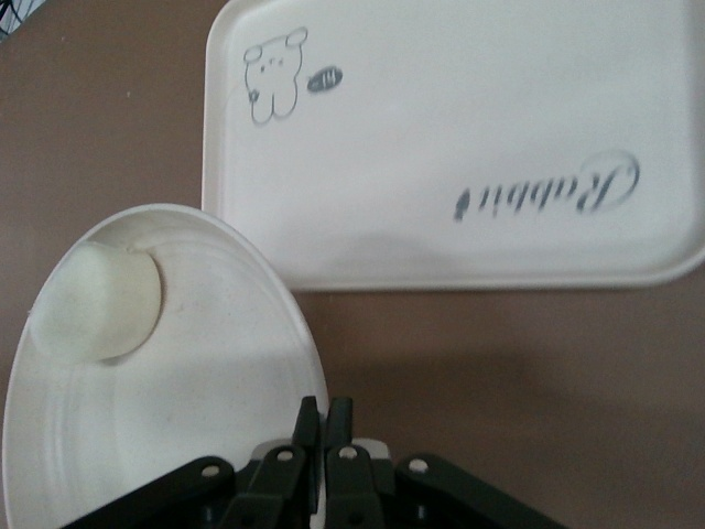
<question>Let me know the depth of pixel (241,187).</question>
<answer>About 30.7 cm.</answer>
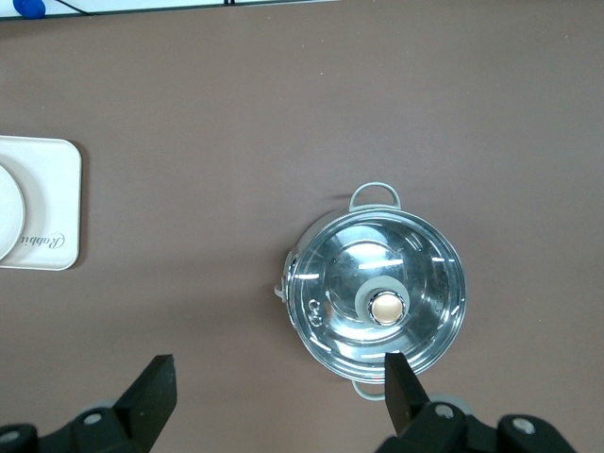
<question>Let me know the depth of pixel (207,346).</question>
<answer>About 62.7 cm.</answer>
